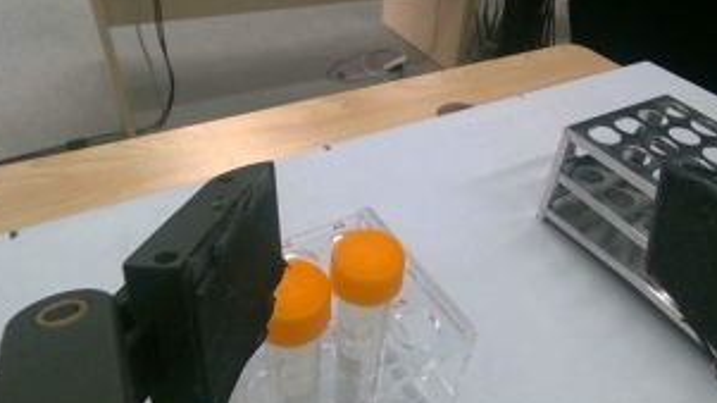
[INFO] the orange cap at (368, 253) distance to camera: 14 centimeters
[INFO] the orange cap at (368, 253) width across: 2 centimeters
